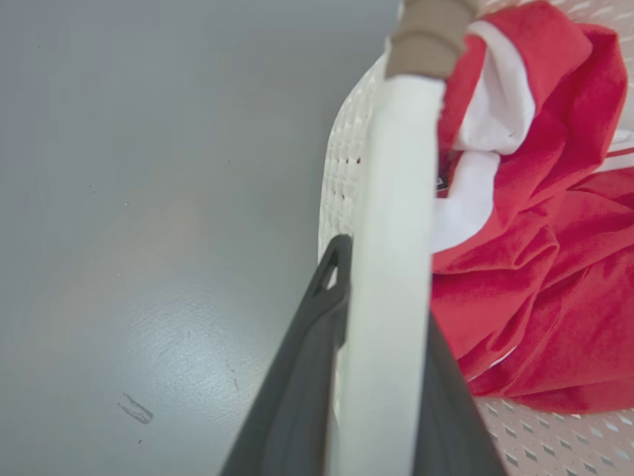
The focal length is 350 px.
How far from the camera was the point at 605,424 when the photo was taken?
0.179 metres

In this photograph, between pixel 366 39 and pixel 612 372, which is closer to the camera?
pixel 612 372

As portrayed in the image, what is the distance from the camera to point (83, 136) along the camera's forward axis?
0.617 ft

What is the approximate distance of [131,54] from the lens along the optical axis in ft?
0.602

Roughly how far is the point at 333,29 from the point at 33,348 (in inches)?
10.02

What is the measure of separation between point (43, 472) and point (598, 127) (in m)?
0.344

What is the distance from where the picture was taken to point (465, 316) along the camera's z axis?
14.5cm

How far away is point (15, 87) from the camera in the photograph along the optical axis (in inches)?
6.93

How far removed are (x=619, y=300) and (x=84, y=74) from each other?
30.6 cm

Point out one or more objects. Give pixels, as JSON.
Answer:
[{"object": "white side handle", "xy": [388, 196]}]

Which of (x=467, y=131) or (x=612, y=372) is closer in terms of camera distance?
(x=467, y=131)

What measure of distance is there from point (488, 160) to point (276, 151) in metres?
0.131

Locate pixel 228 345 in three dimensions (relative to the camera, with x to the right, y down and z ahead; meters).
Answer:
(-0.057, 0.070, 0.233)

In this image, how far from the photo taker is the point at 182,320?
224mm

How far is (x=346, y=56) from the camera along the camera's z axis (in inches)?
8.06

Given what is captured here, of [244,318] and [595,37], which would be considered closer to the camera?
[595,37]

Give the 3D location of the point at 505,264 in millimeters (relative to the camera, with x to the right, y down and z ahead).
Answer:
(74, 11, 130)

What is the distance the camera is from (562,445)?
0.174 m
